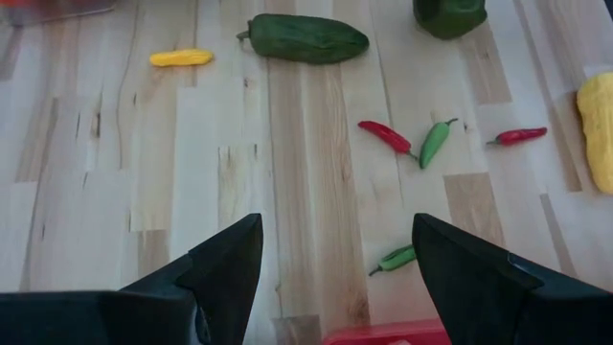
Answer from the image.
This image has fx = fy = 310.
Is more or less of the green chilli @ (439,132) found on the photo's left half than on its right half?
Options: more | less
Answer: less
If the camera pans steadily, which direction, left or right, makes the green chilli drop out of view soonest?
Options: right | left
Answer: left
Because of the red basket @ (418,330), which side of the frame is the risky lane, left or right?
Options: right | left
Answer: right
